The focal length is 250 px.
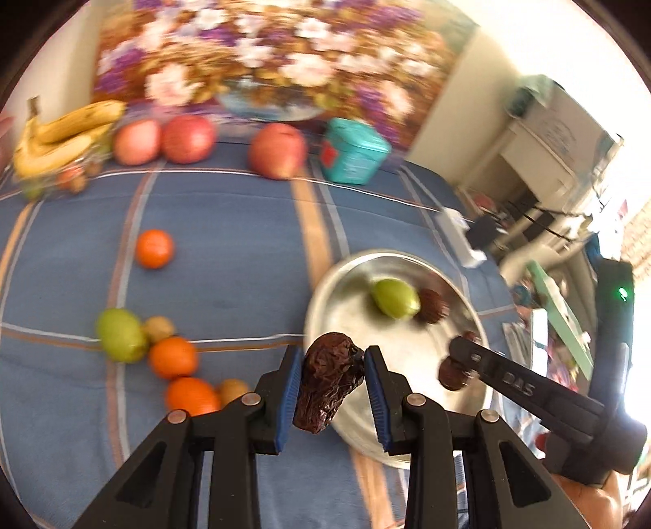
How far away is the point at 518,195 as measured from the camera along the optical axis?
2.089 ft

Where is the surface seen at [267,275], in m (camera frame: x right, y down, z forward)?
(-0.059, -0.010, 0.230)

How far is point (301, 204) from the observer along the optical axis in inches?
11.43

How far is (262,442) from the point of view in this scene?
0.061m

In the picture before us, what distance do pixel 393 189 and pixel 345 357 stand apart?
37.2 centimetres

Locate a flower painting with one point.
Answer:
(265, 61)

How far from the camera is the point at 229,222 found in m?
0.241

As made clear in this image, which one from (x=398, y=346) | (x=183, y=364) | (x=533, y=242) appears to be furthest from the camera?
(x=533, y=242)

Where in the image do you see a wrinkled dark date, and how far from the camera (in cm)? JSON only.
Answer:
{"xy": [328, 381], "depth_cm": 11.2}

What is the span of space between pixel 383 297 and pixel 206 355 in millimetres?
176

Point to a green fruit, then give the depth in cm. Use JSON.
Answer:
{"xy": [120, 335], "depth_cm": 12.8}

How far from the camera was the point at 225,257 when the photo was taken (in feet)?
0.728

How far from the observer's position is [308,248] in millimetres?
260

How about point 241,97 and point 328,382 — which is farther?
point 241,97

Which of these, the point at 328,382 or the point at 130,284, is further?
the point at 130,284

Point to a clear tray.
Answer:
(50, 184)

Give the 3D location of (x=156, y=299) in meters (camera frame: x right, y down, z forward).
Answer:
(-0.150, 0.012, 0.179)

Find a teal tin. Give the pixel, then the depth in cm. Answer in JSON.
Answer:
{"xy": [352, 151], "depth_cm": 30.1}

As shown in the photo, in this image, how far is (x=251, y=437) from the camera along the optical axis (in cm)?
6.1

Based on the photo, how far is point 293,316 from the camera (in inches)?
8.70

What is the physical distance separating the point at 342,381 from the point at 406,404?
0.151ft

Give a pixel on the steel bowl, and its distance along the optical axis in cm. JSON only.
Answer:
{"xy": [326, 301], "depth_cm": 21.0}

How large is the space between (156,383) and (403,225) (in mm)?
357
